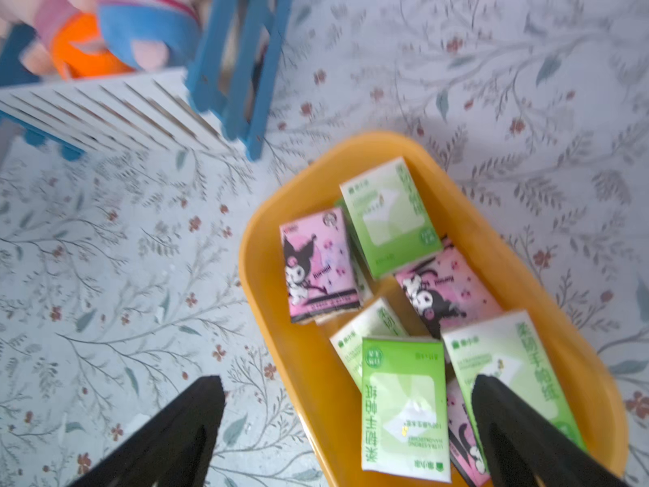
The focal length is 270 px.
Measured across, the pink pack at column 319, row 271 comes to 50 mm.
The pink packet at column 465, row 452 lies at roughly 178 mm from the camera.
